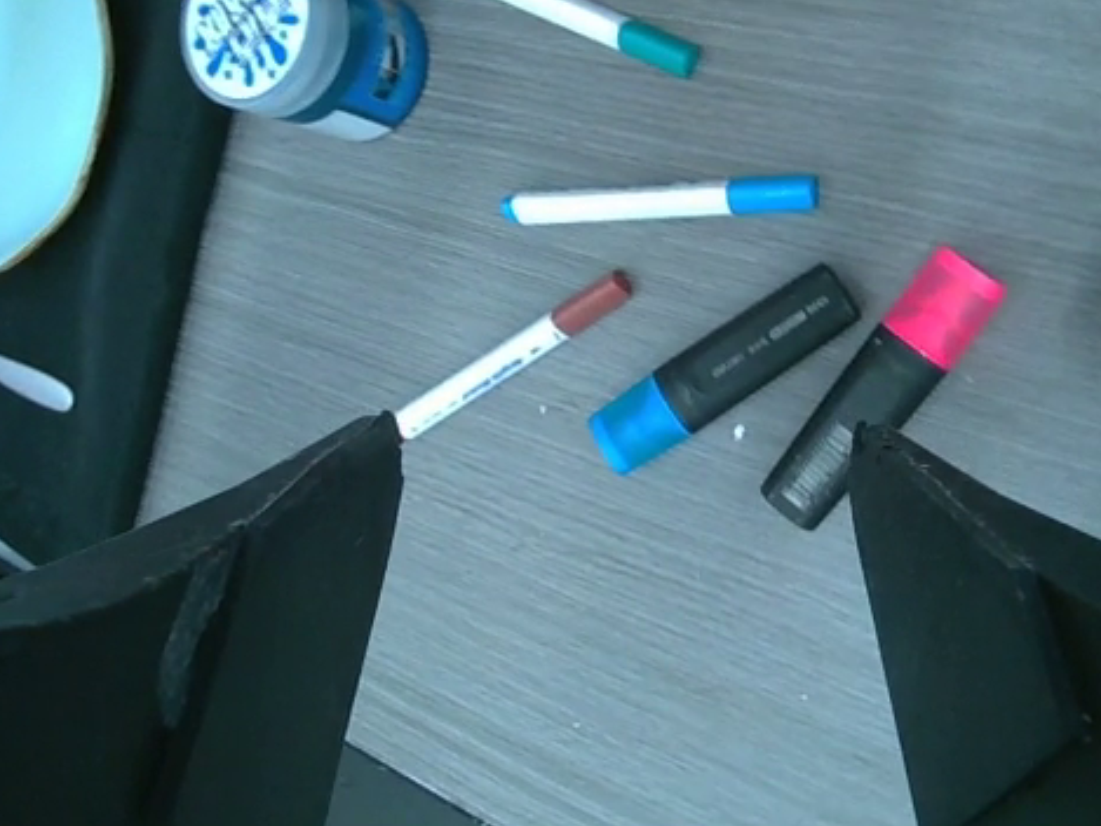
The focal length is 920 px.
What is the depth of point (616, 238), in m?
0.35
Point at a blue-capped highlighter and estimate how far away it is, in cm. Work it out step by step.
Location: (717, 371)
Edges: (602, 451), (844, 286)
Size in the image = √((844 - 602)² + (451 - 286)²) = 293 px
Actual size ≈ 10.5 cm
Distance = focal length × actual size / size in the image = 920 × 10.5 / 293 = 33.0 cm
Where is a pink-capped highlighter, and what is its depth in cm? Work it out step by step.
Location: (951, 299)
Edges: (784, 515), (975, 268)
Size in the image = √((975 - 784)² + (515 - 268)²) = 312 px
Actual size ≈ 10.4 cm
Distance = focal length × actual size / size in the image = 920 × 10.4 / 312 = 30.7 cm
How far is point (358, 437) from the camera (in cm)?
13.4
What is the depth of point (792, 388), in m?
0.33
